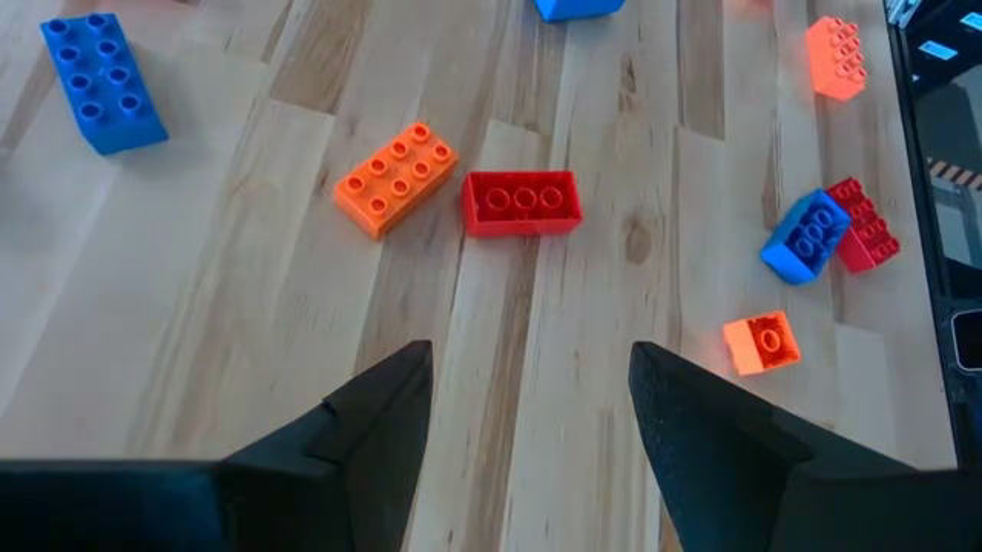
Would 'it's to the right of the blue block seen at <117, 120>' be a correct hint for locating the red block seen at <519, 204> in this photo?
yes
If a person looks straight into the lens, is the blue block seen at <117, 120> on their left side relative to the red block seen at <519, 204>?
no
